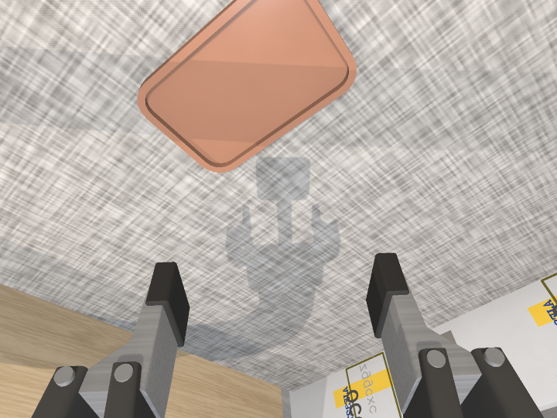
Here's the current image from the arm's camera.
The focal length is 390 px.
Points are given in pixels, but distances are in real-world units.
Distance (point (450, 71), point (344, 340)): 51.7 cm
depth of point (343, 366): 80.6 cm
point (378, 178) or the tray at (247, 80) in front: the tray at (247, 80)
